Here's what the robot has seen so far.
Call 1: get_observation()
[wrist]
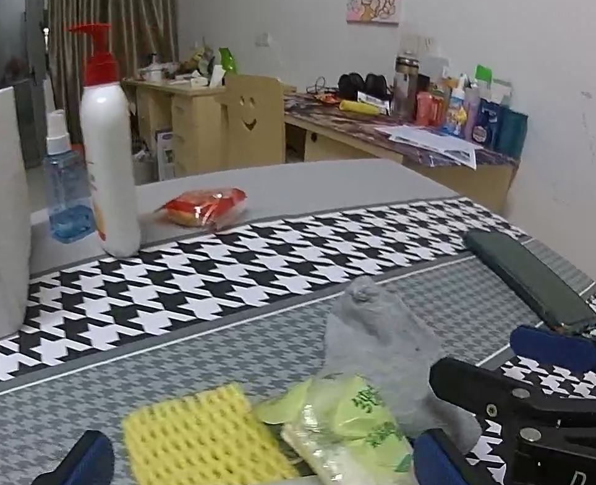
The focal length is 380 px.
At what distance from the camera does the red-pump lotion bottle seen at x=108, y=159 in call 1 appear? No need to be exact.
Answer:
26 centimeters
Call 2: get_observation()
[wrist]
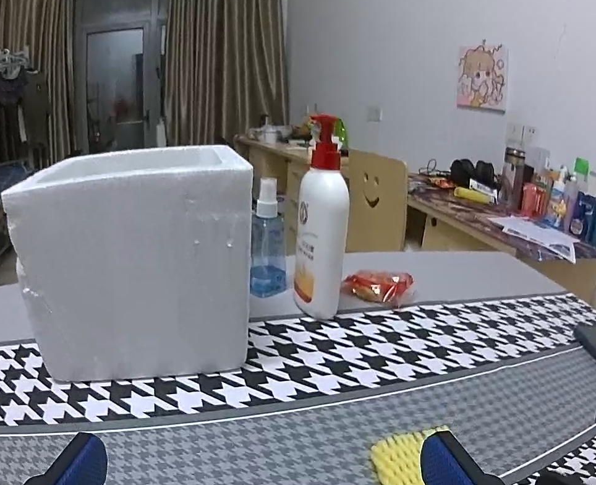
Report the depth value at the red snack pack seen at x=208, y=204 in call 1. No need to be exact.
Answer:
35 centimeters
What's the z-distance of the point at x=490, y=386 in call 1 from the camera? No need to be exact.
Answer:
12 centimeters
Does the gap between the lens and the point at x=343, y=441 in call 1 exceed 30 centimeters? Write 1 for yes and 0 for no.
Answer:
0
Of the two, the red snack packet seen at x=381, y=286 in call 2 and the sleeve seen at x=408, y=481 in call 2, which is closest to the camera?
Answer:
the sleeve
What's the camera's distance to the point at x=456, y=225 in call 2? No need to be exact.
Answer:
92 centimeters
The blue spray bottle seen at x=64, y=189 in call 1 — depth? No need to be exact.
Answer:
30 centimeters
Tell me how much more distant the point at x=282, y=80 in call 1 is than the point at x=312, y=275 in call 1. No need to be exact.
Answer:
170 centimeters
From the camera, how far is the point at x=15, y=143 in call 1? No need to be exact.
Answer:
27 centimeters
